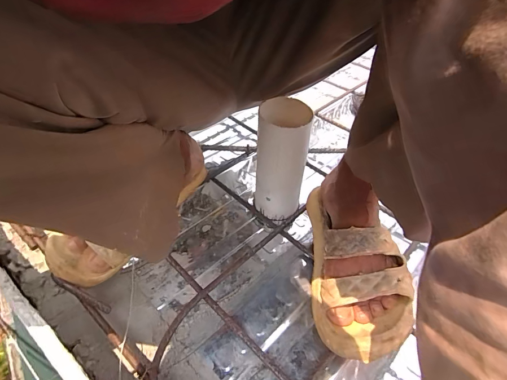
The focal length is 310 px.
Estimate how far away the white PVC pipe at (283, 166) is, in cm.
46.4
